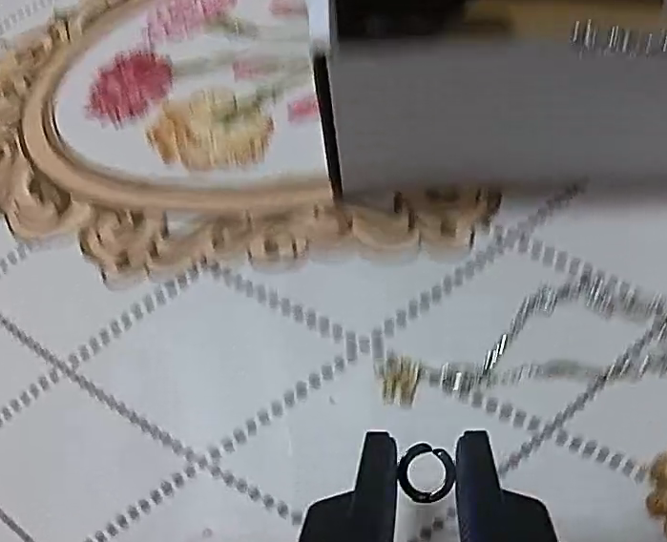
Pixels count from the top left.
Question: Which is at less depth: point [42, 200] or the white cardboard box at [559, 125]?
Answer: white cardboard box at [559, 125]

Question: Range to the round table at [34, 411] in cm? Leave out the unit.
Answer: 18.4

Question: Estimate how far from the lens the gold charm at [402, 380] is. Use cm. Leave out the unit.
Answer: 17.8

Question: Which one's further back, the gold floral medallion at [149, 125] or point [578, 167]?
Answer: gold floral medallion at [149, 125]

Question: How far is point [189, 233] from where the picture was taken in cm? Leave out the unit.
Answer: 20.9

